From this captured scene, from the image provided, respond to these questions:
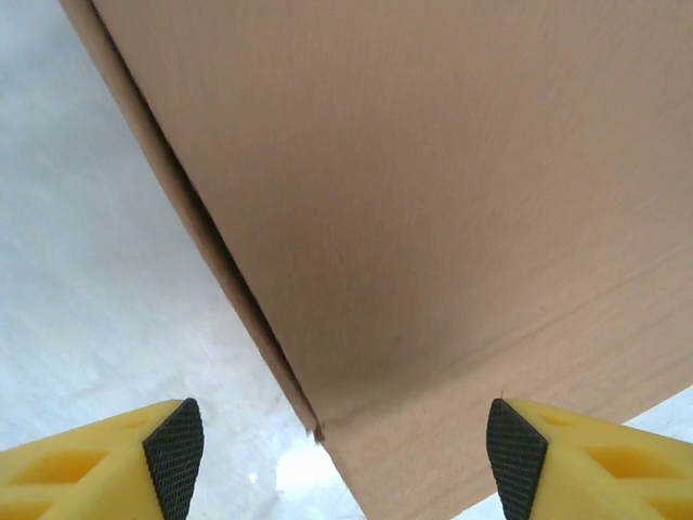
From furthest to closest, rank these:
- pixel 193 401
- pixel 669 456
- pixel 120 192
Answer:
pixel 120 192 > pixel 193 401 > pixel 669 456

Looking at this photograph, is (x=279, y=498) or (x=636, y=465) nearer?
(x=636, y=465)

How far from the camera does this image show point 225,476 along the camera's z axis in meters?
0.169

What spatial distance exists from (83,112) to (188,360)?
0.099 m

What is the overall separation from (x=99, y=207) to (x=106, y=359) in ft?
0.187

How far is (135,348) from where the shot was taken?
0.161m

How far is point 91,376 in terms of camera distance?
0.160m

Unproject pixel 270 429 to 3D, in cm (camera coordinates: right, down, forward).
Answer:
(-2.8, 6.7, 16.9)

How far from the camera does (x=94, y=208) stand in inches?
6.10

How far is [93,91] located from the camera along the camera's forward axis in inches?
5.97

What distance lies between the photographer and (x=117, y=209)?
15.6 cm

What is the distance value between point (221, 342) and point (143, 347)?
0.096 feet

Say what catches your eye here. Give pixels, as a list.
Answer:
- box [433, 195]

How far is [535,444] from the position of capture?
7.2 centimetres

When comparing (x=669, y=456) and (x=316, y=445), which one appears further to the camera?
(x=316, y=445)

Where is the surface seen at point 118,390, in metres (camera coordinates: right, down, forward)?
(-0.085, 0.049, 0.161)

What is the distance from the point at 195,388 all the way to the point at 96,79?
120 mm

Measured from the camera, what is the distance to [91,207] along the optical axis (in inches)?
6.10
